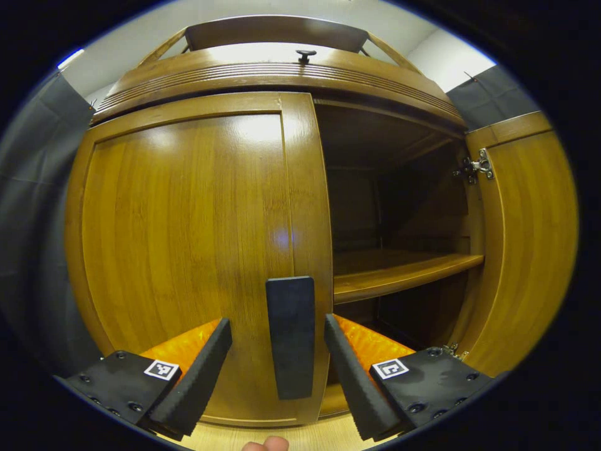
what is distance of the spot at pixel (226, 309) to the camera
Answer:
~146 mm
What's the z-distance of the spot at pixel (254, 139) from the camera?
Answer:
~156 mm
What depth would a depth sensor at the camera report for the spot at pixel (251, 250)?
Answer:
~152 mm
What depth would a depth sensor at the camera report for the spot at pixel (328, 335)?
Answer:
~129 mm
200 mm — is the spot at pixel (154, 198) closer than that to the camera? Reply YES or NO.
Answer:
YES
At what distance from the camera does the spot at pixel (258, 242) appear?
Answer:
~154 mm
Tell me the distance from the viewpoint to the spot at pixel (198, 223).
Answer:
~144 mm
